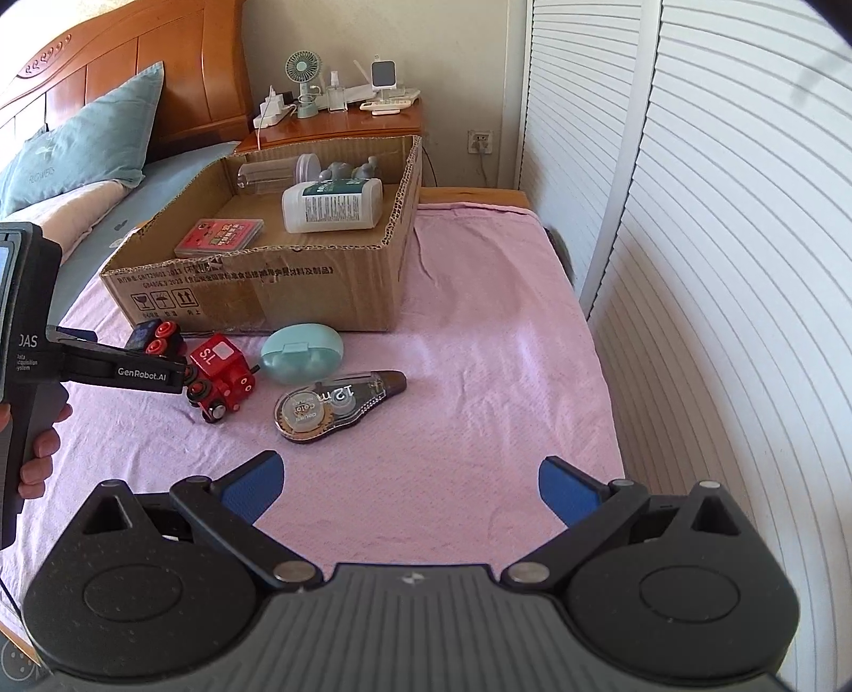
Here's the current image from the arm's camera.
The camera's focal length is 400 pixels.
**Question:** In the photo, compared with the wooden headboard at (208, 109), is the box at (341, 279) down or up?
**Answer:** down

**Question:** For the wooden headboard at (208, 109) to end up at the box at (341, 279), does it shift right or left?
**Answer:** right

**Question:** The spot occupied by the red toy train car at (220, 378) is where the wooden headboard at (208, 109) needs to end up; what move in the camera's left/right, up/down and forward/back directions gets it there? Use centimetres.
**Answer:** 47.1 to the right, 76.0 down, 63.1 back

